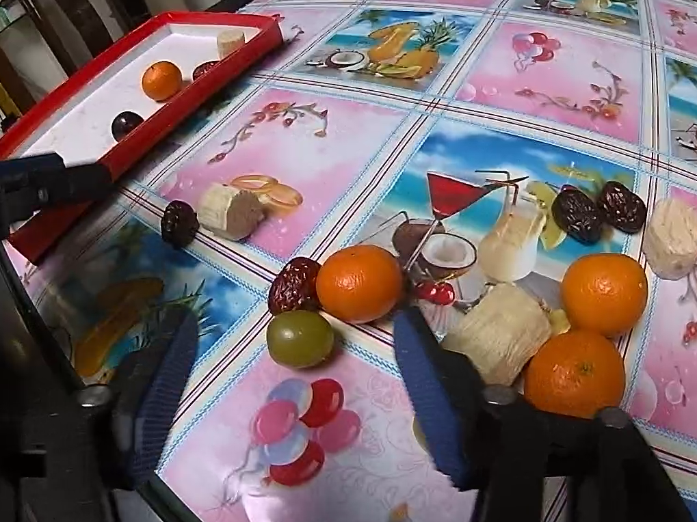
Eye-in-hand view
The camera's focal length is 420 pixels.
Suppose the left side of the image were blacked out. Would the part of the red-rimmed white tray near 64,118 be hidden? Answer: yes
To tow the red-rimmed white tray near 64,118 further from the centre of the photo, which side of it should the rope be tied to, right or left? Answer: left
